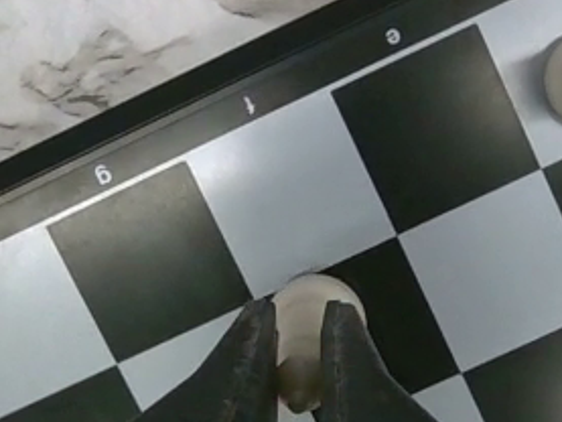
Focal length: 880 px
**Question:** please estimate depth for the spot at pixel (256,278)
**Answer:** It's 17.9 cm away.

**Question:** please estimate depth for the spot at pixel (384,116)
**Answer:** It's 17.3 cm away.

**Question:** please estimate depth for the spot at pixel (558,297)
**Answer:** It's 17.6 cm away.

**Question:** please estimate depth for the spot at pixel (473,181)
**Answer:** It's 17.4 cm away.

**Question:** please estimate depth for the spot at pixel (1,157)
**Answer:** It's 19.7 cm away.

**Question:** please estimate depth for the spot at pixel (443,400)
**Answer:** It's 18.0 cm away.

